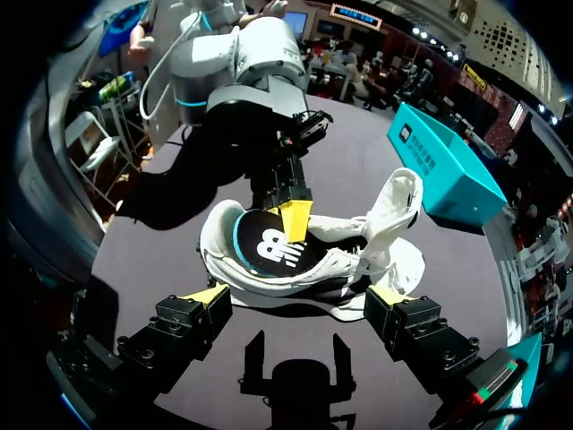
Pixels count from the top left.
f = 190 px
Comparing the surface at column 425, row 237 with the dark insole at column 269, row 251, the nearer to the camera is the dark insole at column 269, row 251.
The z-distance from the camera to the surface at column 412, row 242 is 31 cm.
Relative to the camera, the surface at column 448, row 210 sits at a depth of 35 cm.
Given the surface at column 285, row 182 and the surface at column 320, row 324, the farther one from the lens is the surface at column 320, row 324.
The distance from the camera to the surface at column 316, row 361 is 18 cm.
